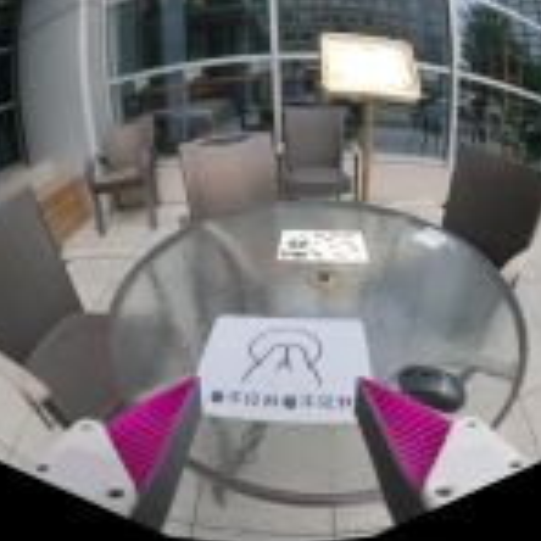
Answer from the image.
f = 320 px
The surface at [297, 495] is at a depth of 31cm.
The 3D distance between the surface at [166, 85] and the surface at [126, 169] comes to 103cm.
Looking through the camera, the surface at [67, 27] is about 198cm away.
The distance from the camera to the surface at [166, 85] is 289cm.
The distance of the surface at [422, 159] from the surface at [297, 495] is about 344cm.
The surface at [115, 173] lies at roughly 275cm from the camera.
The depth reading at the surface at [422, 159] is 300cm.
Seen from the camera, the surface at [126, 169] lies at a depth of 287cm.
